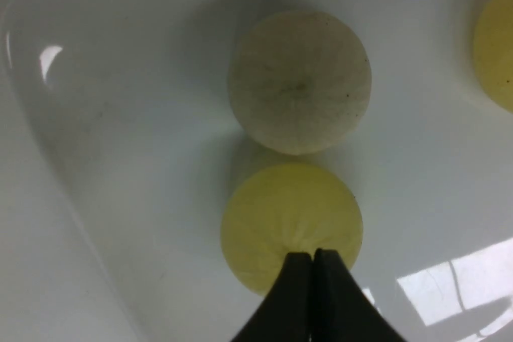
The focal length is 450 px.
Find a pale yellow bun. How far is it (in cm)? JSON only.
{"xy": [290, 221], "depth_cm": 15.7}
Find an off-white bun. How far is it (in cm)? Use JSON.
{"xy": [300, 82], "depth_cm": 15.2}
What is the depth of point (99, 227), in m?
0.197
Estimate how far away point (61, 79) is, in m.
0.185
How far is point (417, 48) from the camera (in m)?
0.185
